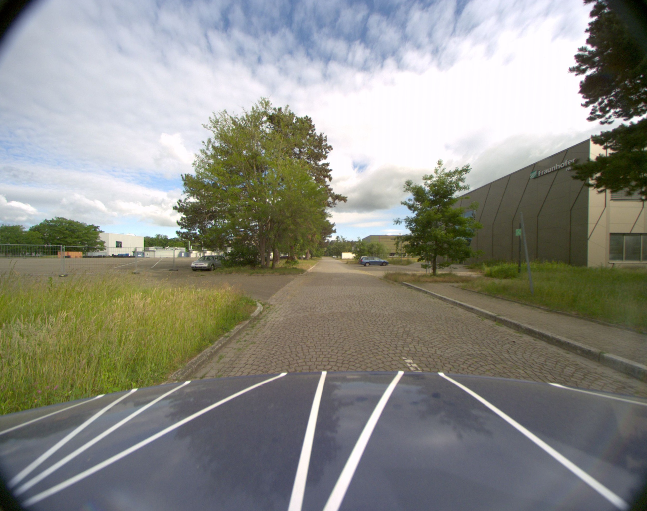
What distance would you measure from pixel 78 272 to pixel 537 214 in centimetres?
4032

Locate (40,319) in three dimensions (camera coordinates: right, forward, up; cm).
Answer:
(-426, 340, -92)

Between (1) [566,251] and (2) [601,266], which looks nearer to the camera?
(2) [601,266]

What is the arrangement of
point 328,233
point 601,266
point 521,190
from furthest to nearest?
point 328,233 → point 521,190 → point 601,266

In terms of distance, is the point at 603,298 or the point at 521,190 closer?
the point at 603,298

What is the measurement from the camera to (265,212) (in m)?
17.5

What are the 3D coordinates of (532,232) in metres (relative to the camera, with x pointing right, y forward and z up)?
(19.44, 21.26, 2.40)

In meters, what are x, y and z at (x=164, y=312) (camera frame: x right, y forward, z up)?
(-2.67, 3.79, -0.91)

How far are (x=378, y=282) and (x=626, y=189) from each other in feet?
33.9

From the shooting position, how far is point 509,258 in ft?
78.0

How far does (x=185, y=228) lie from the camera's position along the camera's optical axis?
84.3ft

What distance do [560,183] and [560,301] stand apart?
18779mm

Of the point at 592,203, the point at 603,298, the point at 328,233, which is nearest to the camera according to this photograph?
the point at 603,298

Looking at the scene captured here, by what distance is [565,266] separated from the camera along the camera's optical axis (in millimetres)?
16816

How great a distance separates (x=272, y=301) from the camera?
28.6 feet

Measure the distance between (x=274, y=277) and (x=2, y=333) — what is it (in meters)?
13.8

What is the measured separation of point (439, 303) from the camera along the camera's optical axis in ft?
28.2

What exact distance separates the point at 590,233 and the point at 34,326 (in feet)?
89.8

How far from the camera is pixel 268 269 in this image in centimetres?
1990

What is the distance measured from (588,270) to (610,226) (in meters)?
4.88

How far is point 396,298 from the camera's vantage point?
9.10 meters

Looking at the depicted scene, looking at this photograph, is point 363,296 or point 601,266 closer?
point 363,296

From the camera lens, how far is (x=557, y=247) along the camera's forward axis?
62.2 ft
